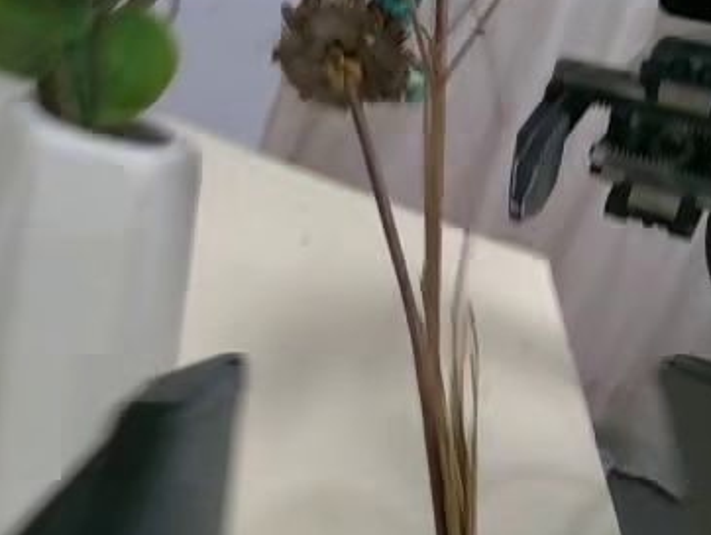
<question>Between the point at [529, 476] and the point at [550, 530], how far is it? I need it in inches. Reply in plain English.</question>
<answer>A string stretched from the point at [550, 530] to the point at [529, 476] would measure 1.6 inches.</answer>
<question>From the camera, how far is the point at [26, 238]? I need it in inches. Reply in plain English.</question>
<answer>The camera is separated from the point at [26, 238] by 6.4 inches.</answer>
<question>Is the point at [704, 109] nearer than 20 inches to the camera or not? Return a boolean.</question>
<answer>True</answer>
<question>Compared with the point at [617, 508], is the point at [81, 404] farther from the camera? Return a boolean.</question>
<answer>False</answer>
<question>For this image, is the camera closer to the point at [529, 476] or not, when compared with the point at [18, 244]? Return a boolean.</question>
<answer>False</answer>
